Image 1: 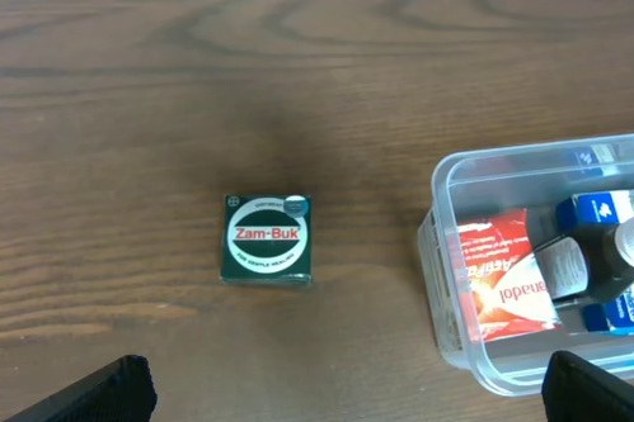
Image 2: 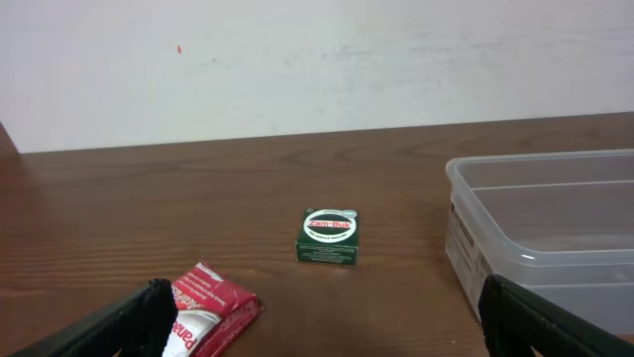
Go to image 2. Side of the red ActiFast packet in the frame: left.
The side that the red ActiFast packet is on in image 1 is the right.
